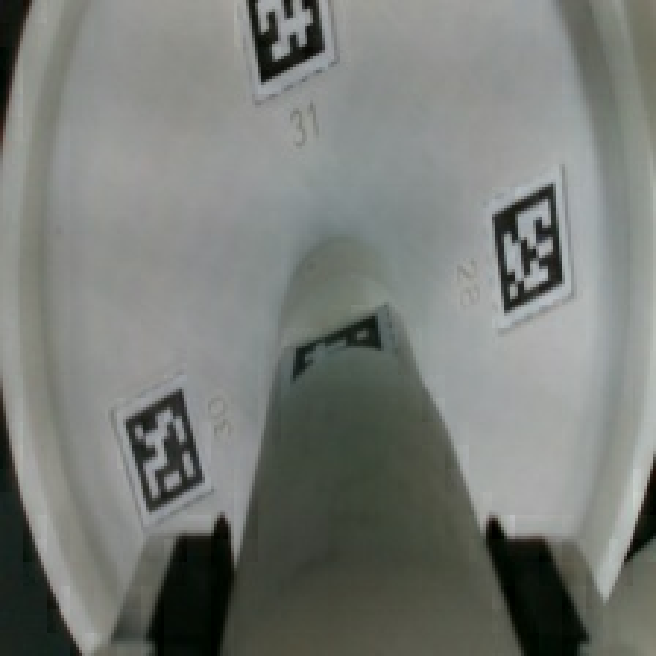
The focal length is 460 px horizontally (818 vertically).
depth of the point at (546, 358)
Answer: Looks like 15.5 centimetres.
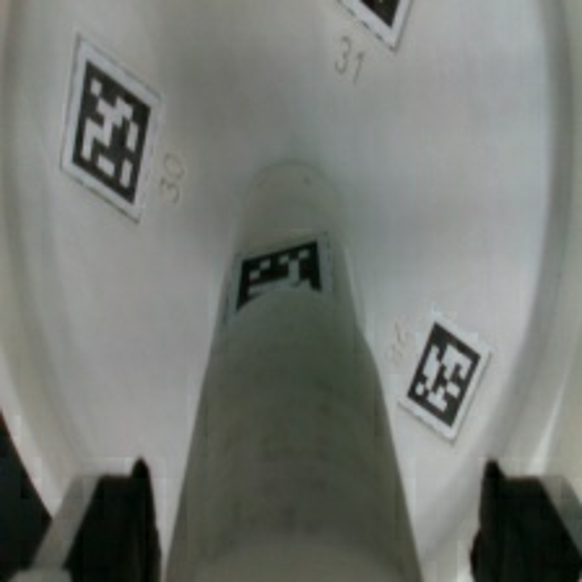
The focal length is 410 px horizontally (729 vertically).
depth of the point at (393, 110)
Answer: Looks like 13.1 centimetres.
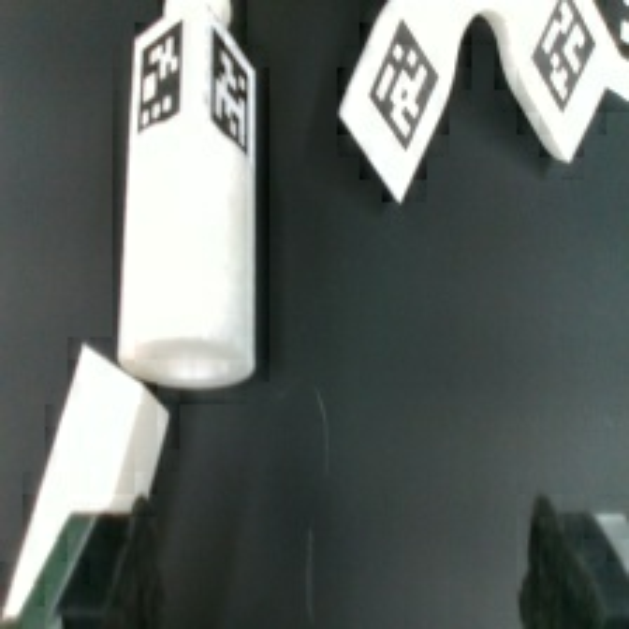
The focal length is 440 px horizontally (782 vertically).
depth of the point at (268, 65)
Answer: Looks like 18.8 centimetres.
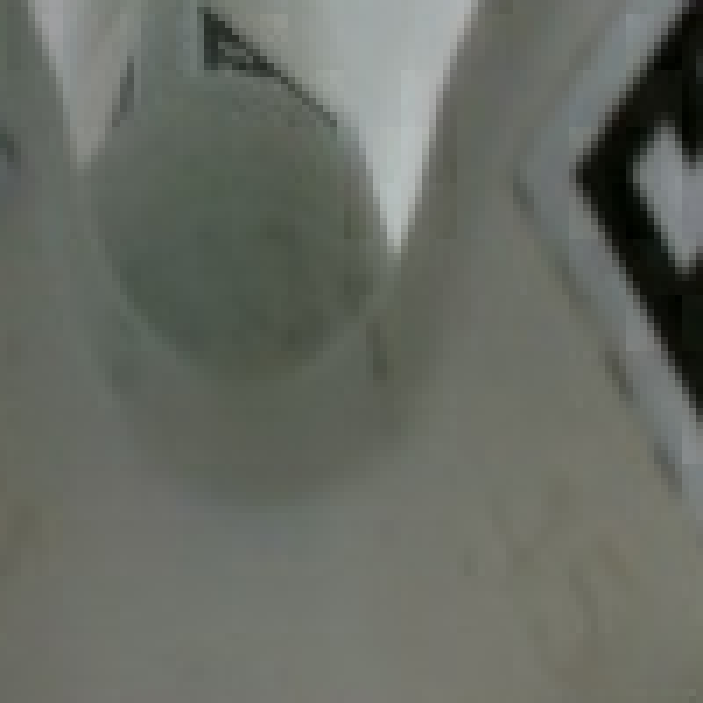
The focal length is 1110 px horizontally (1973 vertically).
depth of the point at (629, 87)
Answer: Looks like 6.3 centimetres.
